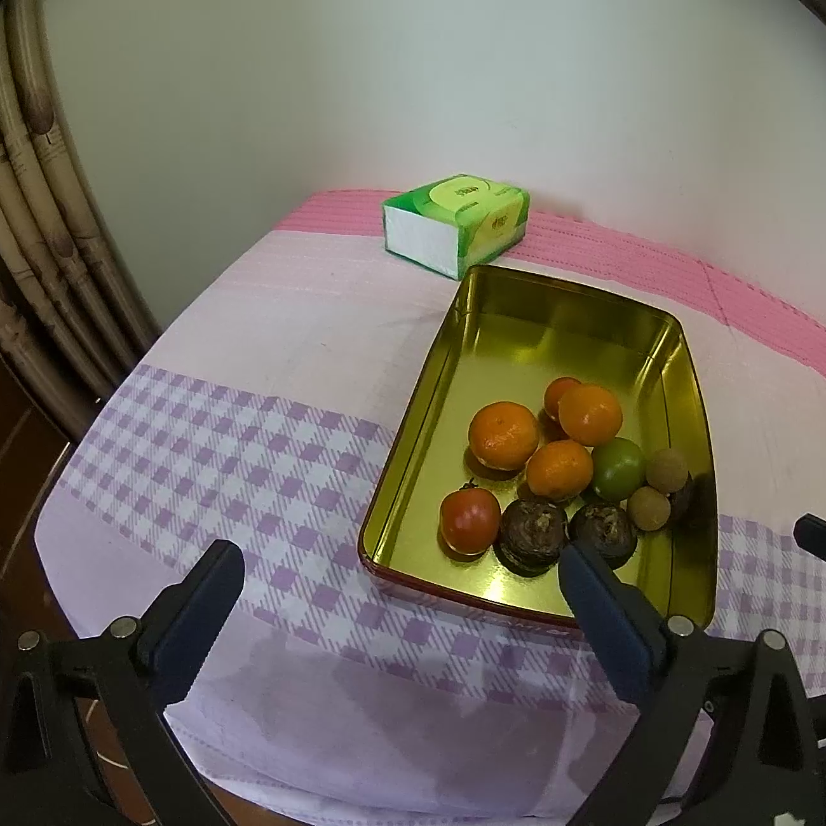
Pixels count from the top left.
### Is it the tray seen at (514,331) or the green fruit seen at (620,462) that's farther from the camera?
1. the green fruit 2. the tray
2. the tray

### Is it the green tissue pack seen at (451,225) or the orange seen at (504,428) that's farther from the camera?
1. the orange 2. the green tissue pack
2. the green tissue pack

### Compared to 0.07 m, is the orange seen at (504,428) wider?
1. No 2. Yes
1. No

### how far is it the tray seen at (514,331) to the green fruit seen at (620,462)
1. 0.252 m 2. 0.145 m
2. 0.145 m

